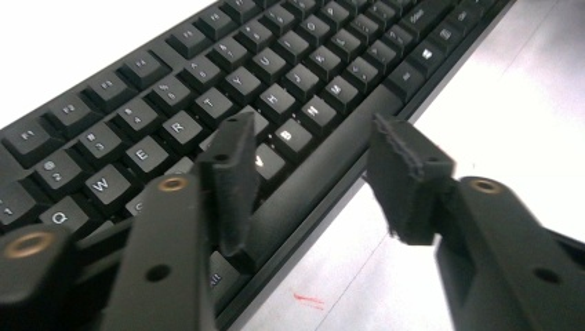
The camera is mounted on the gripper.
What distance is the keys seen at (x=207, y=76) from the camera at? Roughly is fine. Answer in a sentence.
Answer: The keys seen at (x=207, y=76) sits 15 cm from the camera.
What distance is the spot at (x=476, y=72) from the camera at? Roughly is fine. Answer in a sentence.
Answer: The spot at (x=476, y=72) sits 20 cm from the camera.
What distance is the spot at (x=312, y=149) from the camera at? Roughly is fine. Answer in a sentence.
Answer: The spot at (x=312, y=149) sits 14 cm from the camera.
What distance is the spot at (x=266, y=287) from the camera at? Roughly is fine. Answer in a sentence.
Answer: The spot at (x=266, y=287) sits 13 cm from the camera.
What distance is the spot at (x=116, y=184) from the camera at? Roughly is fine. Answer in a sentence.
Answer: The spot at (x=116, y=184) sits 12 cm from the camera.
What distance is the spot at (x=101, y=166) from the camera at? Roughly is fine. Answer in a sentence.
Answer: The spot at (x=101, y=166) sits 13 cm from the camera.
